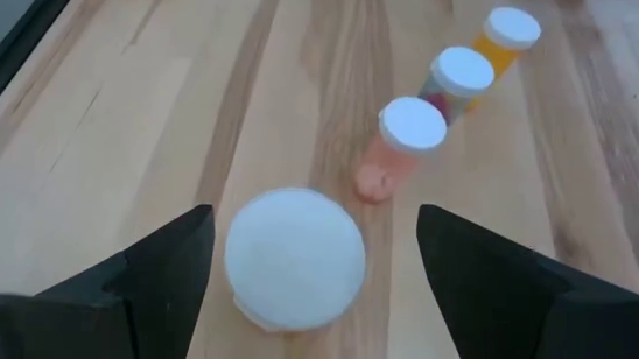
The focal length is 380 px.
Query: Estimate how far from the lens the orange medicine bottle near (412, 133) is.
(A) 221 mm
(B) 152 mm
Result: B
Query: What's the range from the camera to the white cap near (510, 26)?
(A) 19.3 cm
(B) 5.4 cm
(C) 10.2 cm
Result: A
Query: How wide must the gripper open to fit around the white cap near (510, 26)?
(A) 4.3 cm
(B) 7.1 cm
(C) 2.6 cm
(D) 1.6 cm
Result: C
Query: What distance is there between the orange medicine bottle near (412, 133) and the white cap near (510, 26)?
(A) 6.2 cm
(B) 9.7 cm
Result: B
